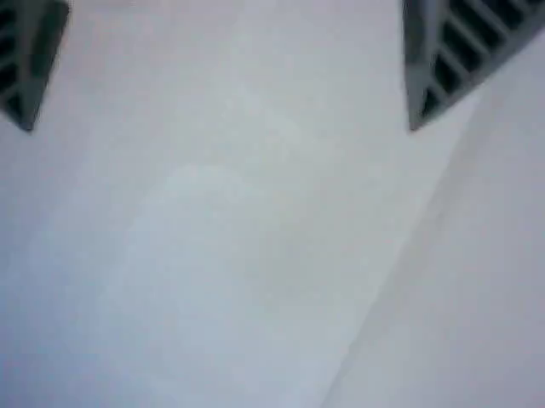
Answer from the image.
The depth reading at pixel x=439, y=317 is 19.1 centimeters.
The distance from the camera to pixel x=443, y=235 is 19.3 centimeters.
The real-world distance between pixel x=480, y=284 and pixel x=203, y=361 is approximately 14.0 centimeters.
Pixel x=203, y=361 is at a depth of 18.8 centimeters.
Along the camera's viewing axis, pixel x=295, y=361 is 18.9 centimeters out.
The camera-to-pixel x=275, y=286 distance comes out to 19.1 centimeters.
